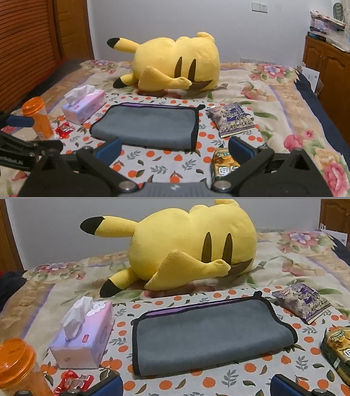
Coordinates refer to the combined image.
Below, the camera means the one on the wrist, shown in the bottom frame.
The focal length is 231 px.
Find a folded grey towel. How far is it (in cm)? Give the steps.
Location: (211, 336)
Opposite edges: (133, 348), (280, 320)
Size in pixels = sqrt((280 - 133)^2 + (348 - 320)^2) = 150 px
Physical size: about 30.0 cm
Depth = focal length * physical size / size in pixels = 231 * 30.0 / 150 = 46.2 cm
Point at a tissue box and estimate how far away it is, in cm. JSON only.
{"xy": [85, 336], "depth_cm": 37.8}
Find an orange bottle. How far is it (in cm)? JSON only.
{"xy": [12, 367], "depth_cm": 21.1}
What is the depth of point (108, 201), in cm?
139.1
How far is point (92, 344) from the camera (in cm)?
37.0
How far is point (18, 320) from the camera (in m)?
0.517
